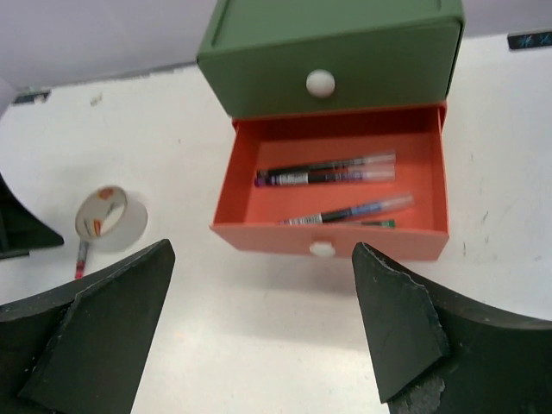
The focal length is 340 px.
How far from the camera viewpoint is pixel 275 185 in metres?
0.354

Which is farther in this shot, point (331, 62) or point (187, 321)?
point (187, 321)

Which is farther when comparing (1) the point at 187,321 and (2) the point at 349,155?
(1) the point at 187,321

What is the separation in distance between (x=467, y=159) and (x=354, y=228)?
23.4 cm

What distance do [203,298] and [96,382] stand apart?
1.065 ft

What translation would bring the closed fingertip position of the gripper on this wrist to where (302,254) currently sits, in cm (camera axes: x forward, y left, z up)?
(16.4, -3.0, -2.2)

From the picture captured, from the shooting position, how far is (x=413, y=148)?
0.327 metres

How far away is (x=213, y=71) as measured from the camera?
0.265 meters

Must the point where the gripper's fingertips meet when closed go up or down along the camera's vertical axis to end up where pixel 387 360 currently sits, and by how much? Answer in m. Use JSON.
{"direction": "down", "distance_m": 0.030}

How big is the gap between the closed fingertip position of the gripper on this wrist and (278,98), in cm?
17.3

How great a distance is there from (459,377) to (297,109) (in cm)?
25.4

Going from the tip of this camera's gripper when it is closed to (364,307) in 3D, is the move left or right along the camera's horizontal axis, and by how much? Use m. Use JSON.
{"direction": "right", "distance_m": 0.041}

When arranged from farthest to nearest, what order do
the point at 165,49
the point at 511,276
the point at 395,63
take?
the point at 165,49
the point at 511,276
the point at 395,63

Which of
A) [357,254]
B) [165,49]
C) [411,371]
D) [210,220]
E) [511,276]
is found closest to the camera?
[411,371]

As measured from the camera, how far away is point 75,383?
7.8 cm

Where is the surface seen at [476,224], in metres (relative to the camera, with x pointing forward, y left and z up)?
(0.356, -0.213, -0.013)

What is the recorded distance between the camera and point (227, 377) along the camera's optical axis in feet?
1.160

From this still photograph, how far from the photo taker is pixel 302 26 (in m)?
0.240

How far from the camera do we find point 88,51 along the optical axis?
687mm

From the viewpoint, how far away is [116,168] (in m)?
0.559

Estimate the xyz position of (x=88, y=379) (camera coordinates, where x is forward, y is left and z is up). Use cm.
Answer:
(8.4, 4.7, -4.2)

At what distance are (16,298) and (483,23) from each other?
79.4 centimetres

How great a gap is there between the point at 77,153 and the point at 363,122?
52.1 centimetres

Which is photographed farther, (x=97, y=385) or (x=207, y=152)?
(x=207, y=152)

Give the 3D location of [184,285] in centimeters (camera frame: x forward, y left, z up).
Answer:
(42.0, 11.5, -9.1)

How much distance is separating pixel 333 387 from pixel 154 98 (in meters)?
0.558

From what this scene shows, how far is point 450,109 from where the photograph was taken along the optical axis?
0.431 metres
